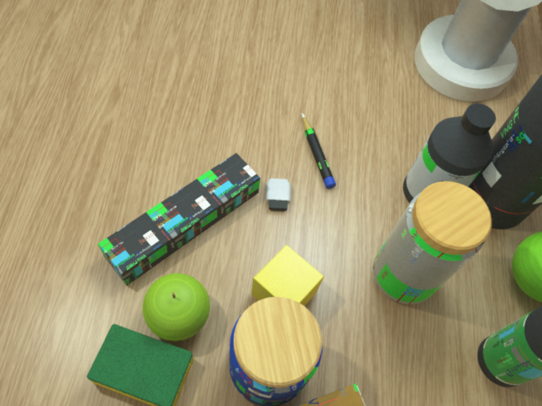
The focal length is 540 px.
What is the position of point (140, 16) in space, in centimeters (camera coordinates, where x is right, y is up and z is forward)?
(-18.6, 26.7, 76.8)

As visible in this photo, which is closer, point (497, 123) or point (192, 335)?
point (192, 335)

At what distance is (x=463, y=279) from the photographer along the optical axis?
61.3cm

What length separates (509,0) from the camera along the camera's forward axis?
0.60 m

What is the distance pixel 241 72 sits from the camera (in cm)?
73.3

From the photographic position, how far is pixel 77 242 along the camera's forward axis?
1.965 feet

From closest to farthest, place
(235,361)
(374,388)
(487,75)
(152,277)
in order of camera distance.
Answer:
(235,361)
(374,388)
(152,277)
(487,75)

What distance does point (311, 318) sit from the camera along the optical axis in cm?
46.8

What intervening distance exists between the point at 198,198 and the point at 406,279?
0.24m

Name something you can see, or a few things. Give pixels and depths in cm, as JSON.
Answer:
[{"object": "box", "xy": [179, 218], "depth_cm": 58.1}, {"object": "bottle", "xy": [453, 151], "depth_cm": 55.3}, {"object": "jar", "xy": [431, 241], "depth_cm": 46.8}, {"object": "marker", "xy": [318, 155], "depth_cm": 66.3}]

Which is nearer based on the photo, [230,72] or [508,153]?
[508,153]

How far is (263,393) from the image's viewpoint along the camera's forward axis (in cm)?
46.5

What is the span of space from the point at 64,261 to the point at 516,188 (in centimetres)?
49.4

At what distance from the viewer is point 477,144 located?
0.55 meters

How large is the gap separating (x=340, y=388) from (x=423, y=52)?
1.499ft

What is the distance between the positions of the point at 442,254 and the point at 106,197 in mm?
381

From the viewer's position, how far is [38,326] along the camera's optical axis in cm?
55.2

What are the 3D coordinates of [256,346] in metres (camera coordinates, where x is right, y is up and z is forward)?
(-0.012, -0.121, 0.453)
